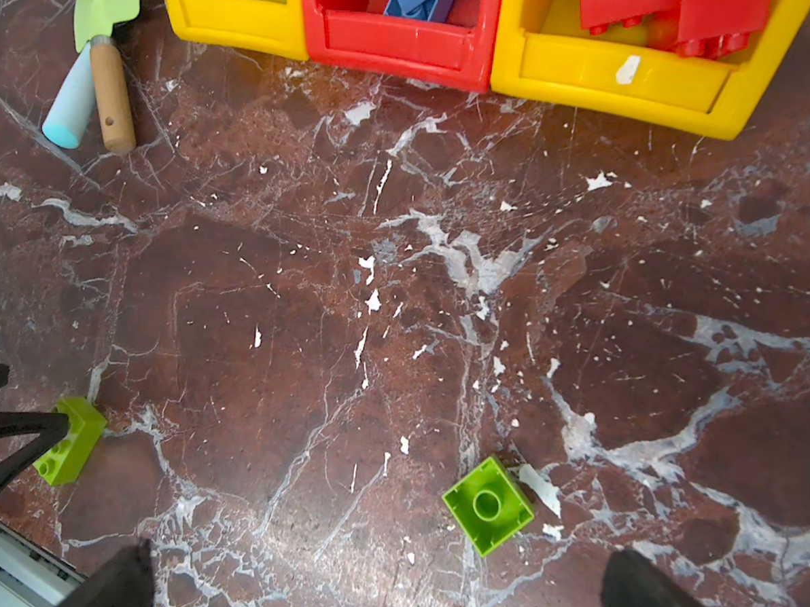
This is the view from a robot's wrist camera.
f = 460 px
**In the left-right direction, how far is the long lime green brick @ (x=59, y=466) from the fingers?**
21.1 centimetres left

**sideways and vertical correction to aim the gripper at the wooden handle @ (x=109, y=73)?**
20.1 centimetres left; 7.9 centimetres up

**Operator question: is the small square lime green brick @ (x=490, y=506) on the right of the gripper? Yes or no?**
Yes

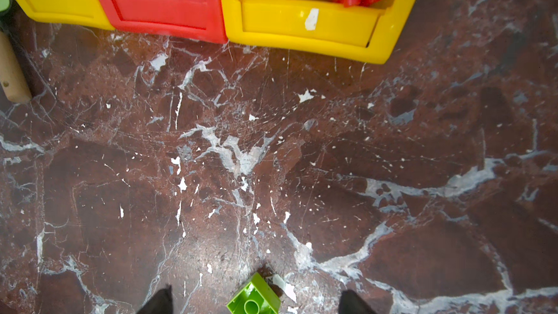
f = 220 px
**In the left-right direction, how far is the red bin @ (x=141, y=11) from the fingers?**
9.2 centimetres left

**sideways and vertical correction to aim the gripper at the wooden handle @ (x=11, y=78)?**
28.8 centimetres left; 6.8 centimetres up

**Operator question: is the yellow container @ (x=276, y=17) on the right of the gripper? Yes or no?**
Yes

